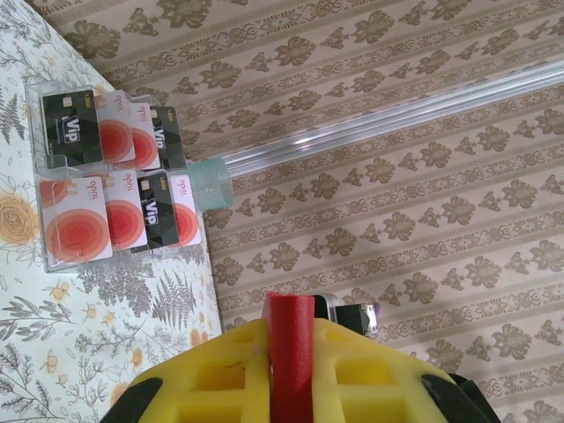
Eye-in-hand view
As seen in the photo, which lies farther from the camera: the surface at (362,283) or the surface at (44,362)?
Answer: The surface at (362,283).
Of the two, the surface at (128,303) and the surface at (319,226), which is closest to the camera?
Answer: The surface at (128,303).
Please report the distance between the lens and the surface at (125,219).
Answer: About 14.2 inches.
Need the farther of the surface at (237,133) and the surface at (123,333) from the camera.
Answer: The surface at (237,133).
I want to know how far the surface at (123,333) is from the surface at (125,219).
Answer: About 5.6 inches.
